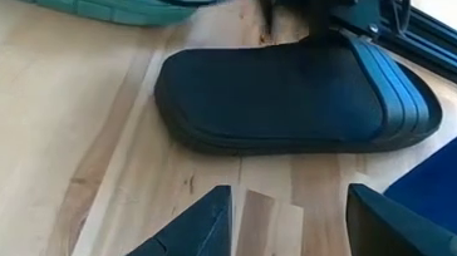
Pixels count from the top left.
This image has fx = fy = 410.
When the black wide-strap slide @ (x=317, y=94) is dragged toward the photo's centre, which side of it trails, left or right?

Right

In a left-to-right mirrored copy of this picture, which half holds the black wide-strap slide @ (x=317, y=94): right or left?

Left

